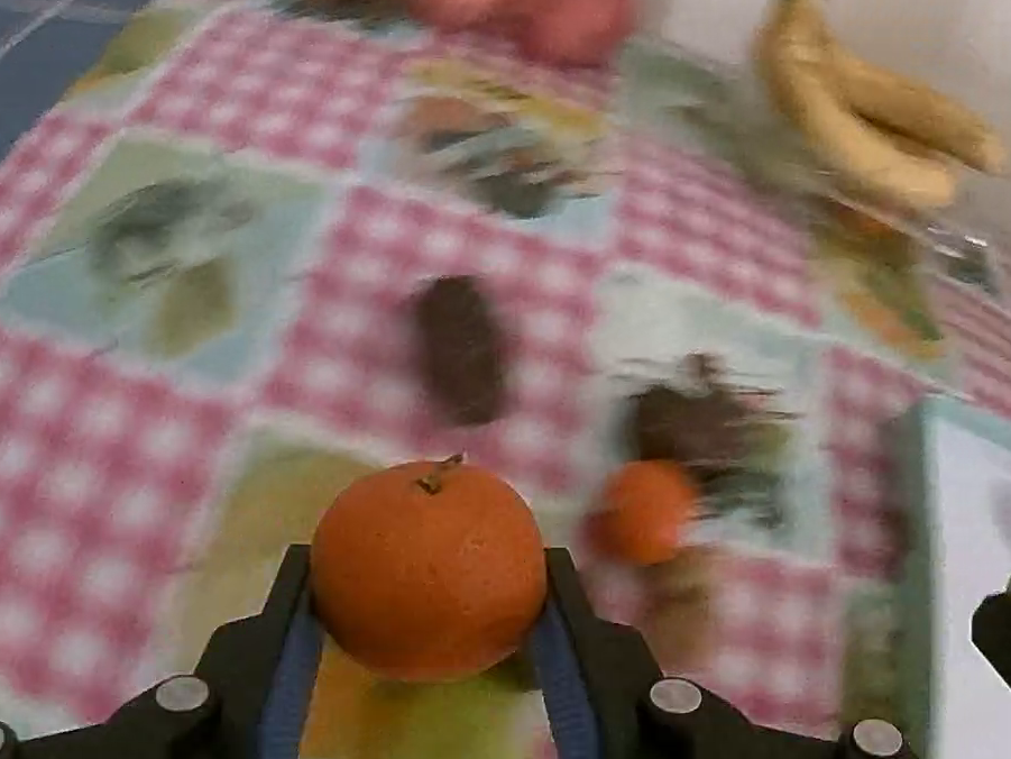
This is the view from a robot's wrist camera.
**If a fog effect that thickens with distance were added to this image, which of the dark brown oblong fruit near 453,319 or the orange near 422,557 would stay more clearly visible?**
The orange

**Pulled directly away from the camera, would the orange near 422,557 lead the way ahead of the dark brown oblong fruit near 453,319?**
No

